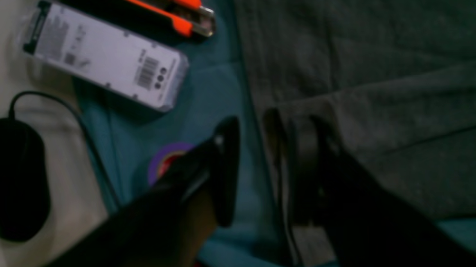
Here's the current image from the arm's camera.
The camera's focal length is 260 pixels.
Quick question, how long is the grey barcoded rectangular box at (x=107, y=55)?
The physical length of the grey barcoded rectangular box at (x=107, y=55) comes to roughly 137 millimeters.
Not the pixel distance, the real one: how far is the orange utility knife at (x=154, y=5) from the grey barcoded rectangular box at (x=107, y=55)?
The estimated distance from the grey barcoded rectangular box at (x=107, y=55) to the orange utility knife at (x=154, y=5) is 53 millimeters.
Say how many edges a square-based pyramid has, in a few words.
Eight edges
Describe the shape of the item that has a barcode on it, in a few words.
A rectangular box
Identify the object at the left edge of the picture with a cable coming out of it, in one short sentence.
It looks like a black computer mouse.
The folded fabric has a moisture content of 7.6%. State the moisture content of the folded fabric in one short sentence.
The folded fabric has a moisture content of 7.6%.
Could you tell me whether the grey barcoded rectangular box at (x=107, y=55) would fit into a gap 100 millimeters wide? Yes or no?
yes
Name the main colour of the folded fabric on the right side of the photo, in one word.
Grey
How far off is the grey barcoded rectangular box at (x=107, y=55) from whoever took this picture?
The range from the camera to the grey barcoded rectangular box at (x=107, y=55) is 197 millimeters.
